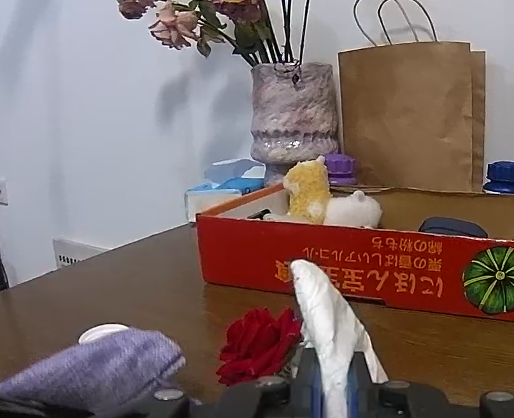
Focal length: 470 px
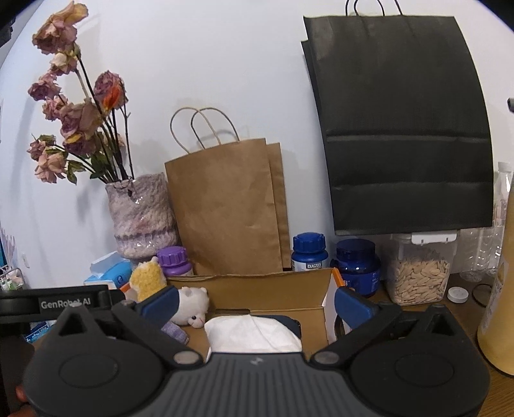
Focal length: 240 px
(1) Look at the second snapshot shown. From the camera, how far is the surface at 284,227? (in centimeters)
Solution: Around 38.7 cm.
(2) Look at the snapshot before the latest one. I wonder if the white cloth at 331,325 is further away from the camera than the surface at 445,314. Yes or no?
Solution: no
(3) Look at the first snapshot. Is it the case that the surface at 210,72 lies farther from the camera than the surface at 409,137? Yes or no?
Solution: yes
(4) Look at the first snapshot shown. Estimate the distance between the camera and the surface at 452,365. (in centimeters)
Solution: I'd estimate 28.7 cm.
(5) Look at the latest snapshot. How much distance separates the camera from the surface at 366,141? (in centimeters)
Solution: 25.7 cm from the camera.
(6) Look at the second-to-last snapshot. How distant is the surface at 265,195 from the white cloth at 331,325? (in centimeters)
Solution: The distance is about 45.3 cm.
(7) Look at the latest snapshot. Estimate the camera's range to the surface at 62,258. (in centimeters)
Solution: Roughly 71.3 cm from the viewpoint.
